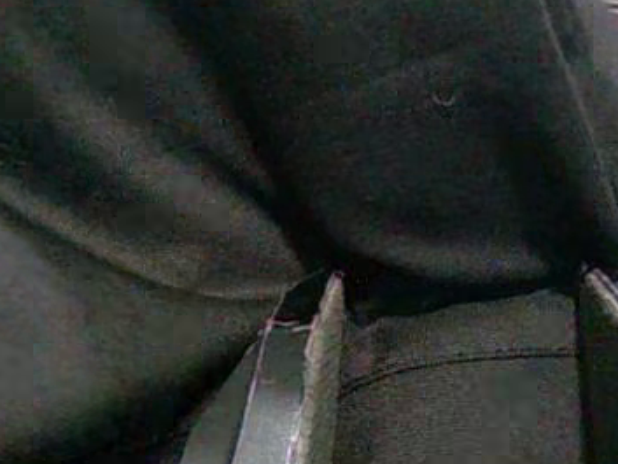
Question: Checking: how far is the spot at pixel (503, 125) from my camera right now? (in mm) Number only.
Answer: 99

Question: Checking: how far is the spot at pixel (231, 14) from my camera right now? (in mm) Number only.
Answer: 97

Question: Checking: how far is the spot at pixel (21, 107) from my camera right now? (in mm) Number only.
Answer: 102

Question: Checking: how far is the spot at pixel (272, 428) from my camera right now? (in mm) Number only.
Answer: 75

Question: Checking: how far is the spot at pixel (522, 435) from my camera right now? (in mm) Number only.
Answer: 92

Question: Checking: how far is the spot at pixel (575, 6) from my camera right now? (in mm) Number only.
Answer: 100

